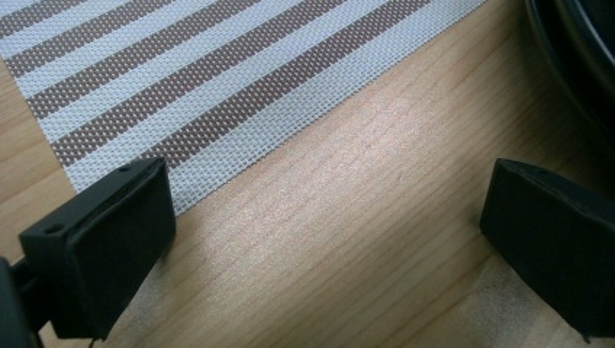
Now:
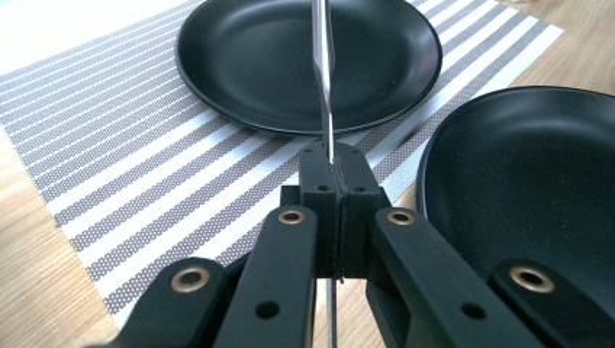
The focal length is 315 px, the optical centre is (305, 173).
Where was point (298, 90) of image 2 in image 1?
out of view
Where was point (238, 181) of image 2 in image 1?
out of view
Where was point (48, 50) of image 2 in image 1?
out of view
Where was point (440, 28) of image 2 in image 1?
out of view
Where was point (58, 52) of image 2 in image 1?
out of view
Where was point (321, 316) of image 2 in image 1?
[350, 145]
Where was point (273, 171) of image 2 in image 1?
out of view
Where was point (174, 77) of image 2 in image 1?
out of view
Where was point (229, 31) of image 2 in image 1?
out of view
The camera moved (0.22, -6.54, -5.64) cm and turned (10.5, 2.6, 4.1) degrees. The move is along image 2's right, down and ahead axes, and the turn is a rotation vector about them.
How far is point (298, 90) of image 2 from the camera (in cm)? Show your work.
Match in image 1: out of view, so can't triangulate
Depth ≈ 24.5 cm
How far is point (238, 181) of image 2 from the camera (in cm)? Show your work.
Match in image 1: out of view, so can't triangulate
Depth ≈ 20.7 cm
